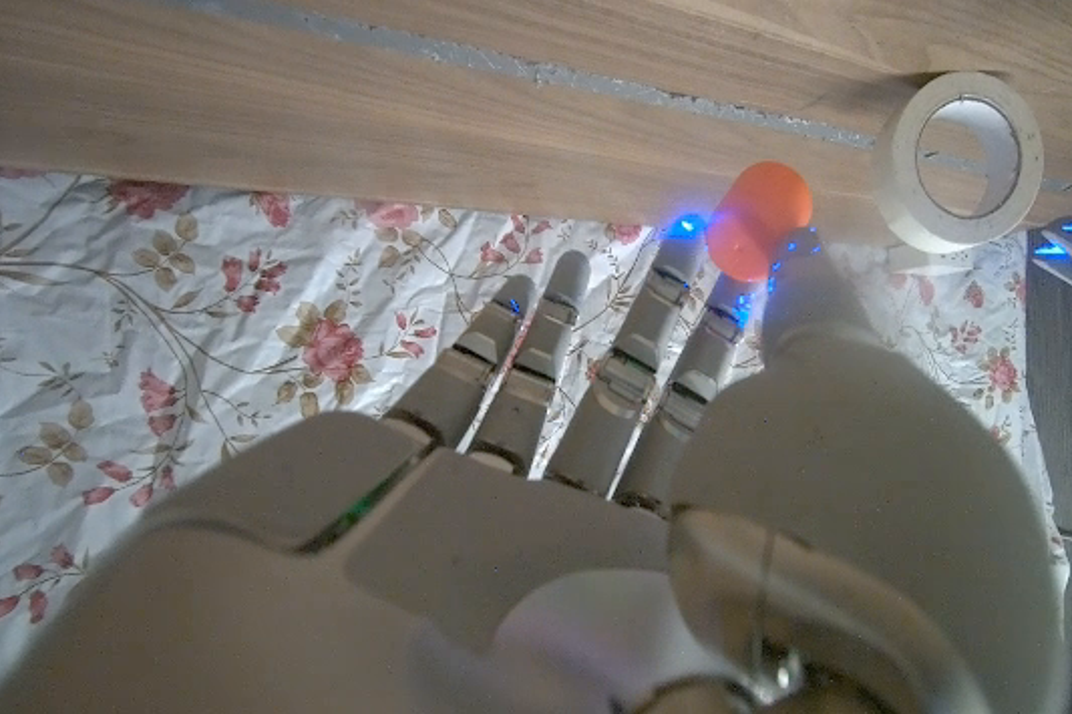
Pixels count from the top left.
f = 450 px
Q1. the tape roll @ x=968, y=99, width
In centimeters, please. Leave out the unit.
A1. 11.8

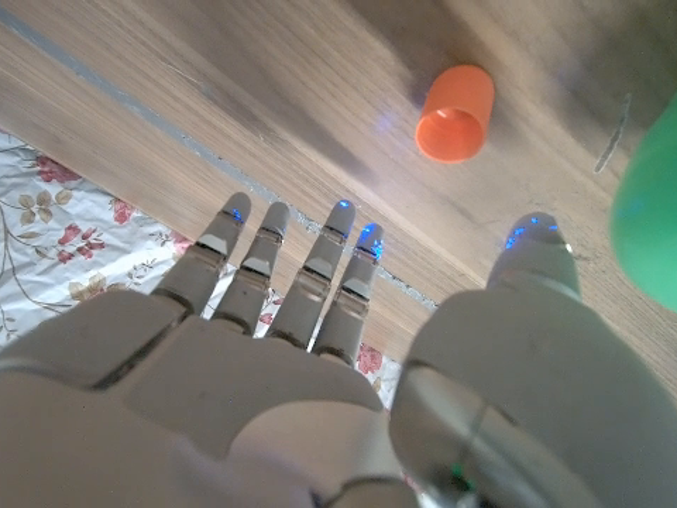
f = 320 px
Q2. the cap @ x=452, y=127, width
In centimeters, please. Leave out the unit.
A2. 2.5

